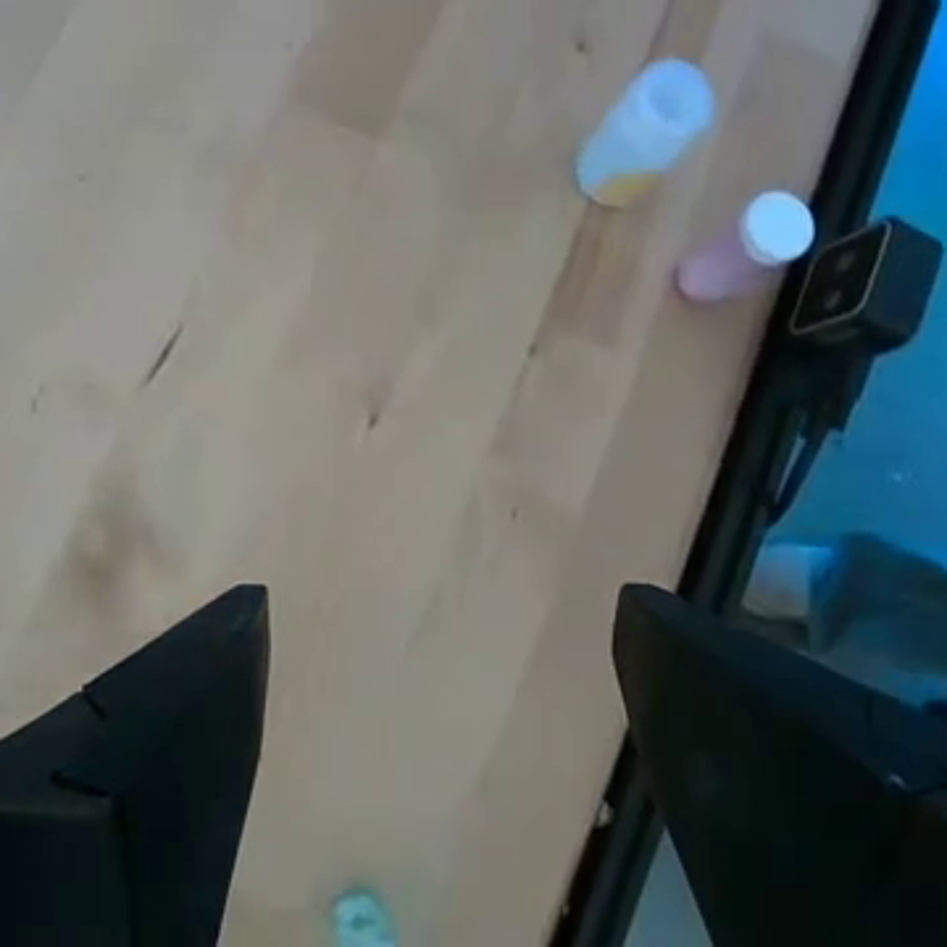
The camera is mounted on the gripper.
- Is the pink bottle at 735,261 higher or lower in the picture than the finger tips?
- Higher.
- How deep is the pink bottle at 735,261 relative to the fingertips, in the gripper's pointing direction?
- 24.3 centimeters.
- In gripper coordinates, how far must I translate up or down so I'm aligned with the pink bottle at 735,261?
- Up 2.3 centimeters.
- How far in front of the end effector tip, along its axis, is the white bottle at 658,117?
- 25.0 centimeters.
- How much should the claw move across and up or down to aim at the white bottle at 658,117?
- Right 10.1 centimeters / up 7.5 centimeters.
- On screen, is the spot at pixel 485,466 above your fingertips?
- Yes.
